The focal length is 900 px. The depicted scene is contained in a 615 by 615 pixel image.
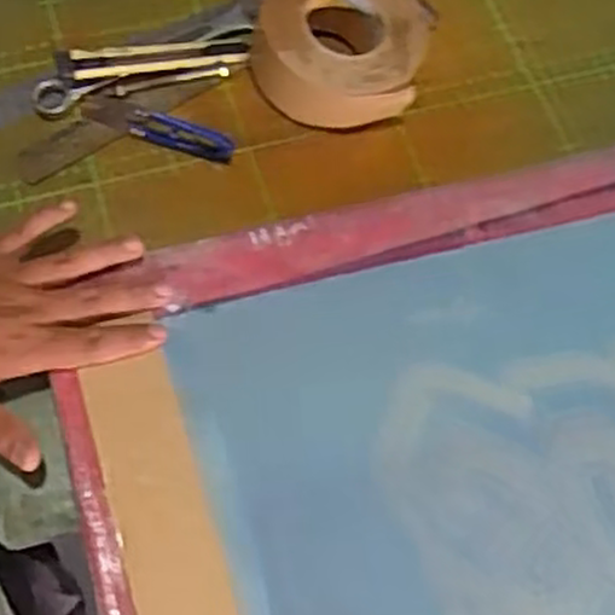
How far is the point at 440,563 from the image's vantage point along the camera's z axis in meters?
0.490

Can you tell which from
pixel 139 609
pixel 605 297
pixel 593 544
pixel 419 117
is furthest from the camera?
pixel 419 117

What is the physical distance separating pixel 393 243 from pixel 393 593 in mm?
188

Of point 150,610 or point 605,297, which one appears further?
point 605,297

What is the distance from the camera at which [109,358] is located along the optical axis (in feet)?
1.596

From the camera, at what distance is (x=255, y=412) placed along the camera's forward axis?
1.642 ft

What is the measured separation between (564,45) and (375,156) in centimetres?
16.1

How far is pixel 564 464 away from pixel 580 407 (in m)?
0.033

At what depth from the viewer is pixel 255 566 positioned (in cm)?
47.9

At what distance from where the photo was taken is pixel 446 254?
0.547m

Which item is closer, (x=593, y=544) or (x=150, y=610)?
(x=150, y=610)

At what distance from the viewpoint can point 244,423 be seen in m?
0.498

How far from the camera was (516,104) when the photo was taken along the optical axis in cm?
62.7

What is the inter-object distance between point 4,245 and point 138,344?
0.094m

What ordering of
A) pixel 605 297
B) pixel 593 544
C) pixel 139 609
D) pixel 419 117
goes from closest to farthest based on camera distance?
pixel 139 609
pixel 593 544
pixel 605 297
pixel 419 117

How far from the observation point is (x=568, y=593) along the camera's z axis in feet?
1.615

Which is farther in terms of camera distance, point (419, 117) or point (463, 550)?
point (419, 117)

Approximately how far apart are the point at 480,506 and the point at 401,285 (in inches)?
4.84

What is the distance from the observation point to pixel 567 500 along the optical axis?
1.662 feet

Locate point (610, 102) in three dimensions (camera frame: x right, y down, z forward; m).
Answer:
(0.200, -0.140, 0.634)

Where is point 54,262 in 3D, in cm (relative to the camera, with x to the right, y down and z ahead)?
(-14.1, -2.4, 48.8)

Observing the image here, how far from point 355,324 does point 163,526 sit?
5.99 inches

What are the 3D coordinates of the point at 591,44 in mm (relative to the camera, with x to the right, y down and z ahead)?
(193, -183, 644)
